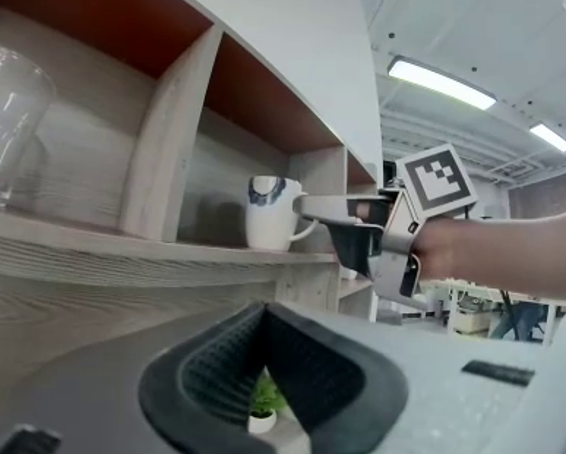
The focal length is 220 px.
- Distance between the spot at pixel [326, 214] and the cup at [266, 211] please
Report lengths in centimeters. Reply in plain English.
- Estimated: 7.3 centimeters.
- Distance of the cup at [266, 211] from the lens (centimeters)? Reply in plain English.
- I'd say 27.1 centimeters.
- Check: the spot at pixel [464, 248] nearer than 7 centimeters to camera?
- no
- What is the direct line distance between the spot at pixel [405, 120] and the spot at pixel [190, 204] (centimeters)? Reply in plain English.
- Roughly 327.3 centimeters.
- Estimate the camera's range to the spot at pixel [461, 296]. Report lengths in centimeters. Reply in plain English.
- It's 235.0 centimeters away.
